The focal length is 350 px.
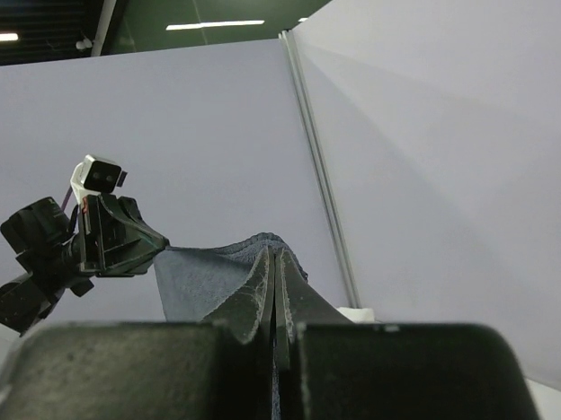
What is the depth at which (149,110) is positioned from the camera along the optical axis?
86.8 cm

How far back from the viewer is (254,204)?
3.338 ft

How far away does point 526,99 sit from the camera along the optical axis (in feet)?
1.99

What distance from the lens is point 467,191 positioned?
74.9 cm

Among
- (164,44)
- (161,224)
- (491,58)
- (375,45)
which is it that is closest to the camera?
(491,58)

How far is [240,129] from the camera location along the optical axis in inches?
38.81

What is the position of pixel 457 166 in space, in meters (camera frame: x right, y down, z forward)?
(0.379, -0.094, 0.749)

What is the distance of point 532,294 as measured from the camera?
703 millimetres

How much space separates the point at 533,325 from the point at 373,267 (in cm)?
43.3

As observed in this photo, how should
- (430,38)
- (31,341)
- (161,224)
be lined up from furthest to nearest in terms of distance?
(161,224) → (430,38) → (31,341)

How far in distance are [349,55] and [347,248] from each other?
58.3 cm

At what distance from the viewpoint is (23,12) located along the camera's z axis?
2.60m

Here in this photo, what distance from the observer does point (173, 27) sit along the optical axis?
7.324ft

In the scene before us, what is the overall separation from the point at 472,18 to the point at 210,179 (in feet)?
2.23

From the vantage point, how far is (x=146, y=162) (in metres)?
0.87

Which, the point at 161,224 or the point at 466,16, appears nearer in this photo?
the point at 466,16

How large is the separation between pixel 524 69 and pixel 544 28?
0.207 ft

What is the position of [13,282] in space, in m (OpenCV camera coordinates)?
(-0.344, 0.093, 0.449)

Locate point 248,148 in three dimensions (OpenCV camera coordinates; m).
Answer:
(-0.091, -0.175, 1.000)

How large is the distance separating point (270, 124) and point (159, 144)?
32.2cm

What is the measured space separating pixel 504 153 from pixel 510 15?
237 mm

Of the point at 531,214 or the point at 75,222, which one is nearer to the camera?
the point at 75,222

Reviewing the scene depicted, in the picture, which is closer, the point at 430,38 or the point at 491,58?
the point at 491,58
